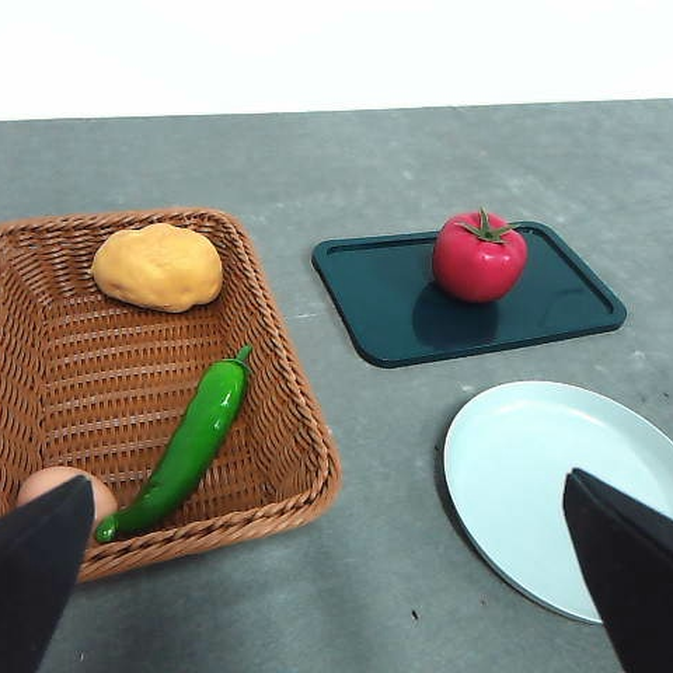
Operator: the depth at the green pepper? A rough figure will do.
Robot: 39cm
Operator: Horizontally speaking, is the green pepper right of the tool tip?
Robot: no
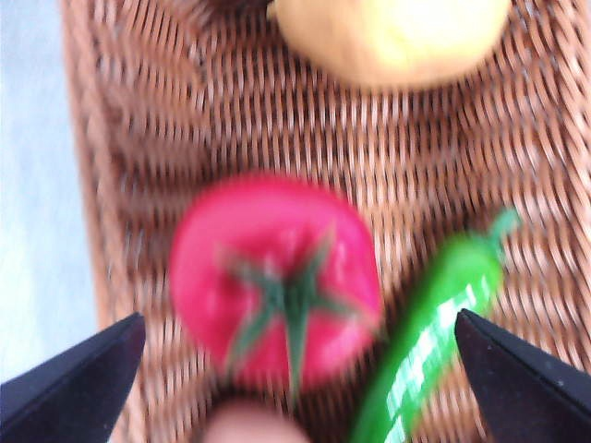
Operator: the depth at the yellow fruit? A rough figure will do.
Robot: 16cm
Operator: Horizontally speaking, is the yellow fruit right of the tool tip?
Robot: yes
